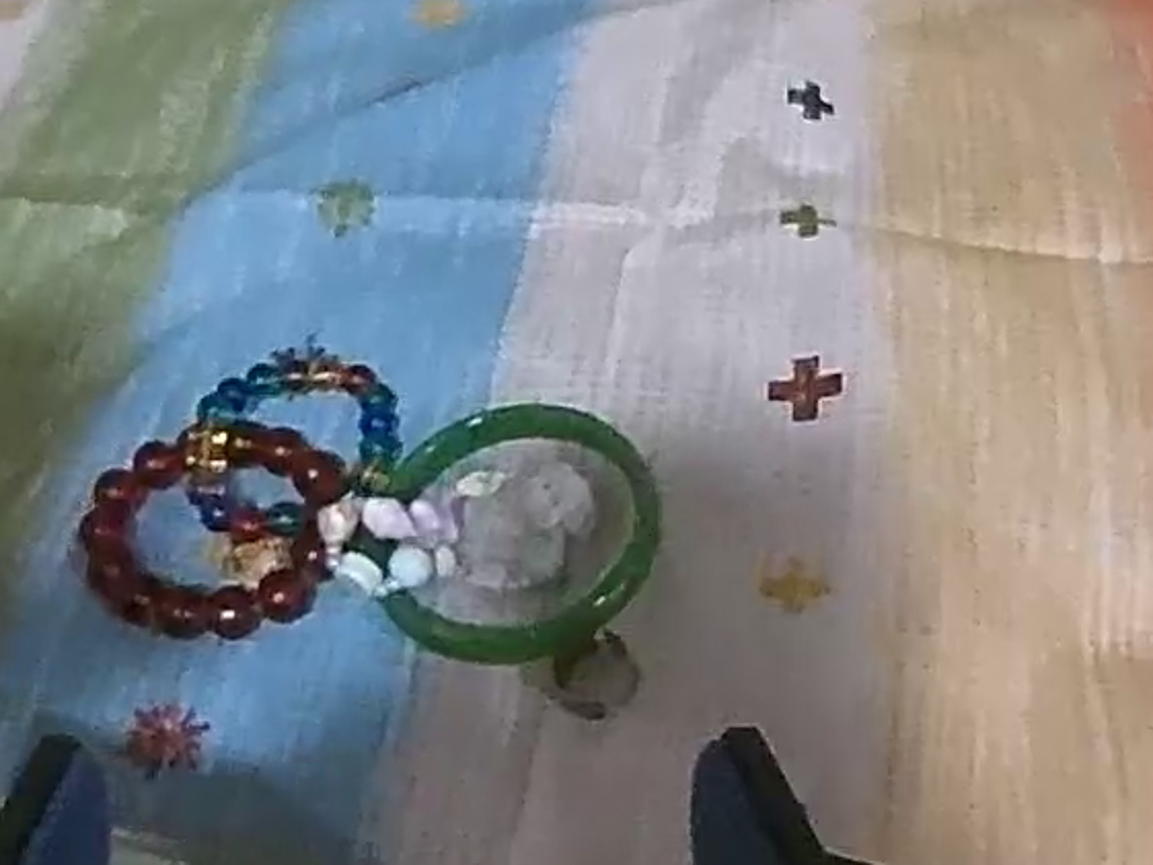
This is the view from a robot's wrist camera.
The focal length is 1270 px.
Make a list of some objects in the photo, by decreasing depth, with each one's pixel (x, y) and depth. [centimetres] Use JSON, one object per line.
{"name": "blue bead bracelet", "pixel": [307, 368], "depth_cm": 35.7}
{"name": "dark red bead bracelet", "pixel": [105, 535], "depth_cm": 33.4}
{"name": "green bangle", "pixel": [442, 453], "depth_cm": 32.9}

